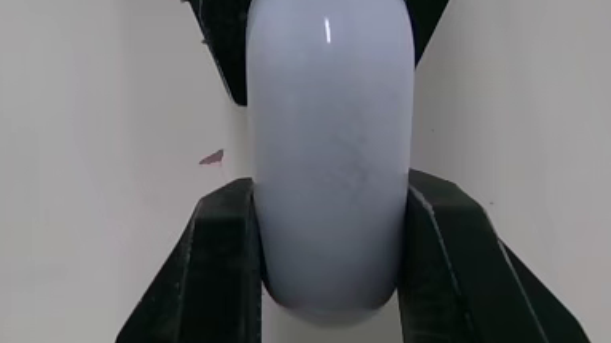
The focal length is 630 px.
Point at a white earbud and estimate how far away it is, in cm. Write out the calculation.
Location: (331, 48)
Endpoints: (252, 134), (410, 134)
Apparent span = 410 − 252 = 158 px
Physical span ≈ 2.0 cm
Depth = focal length × physical span / apparent span = 630 × 2.0 / 158 = 8.0 cm
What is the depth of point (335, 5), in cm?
7.5
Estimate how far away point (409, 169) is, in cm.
8.4
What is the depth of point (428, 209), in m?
0.075
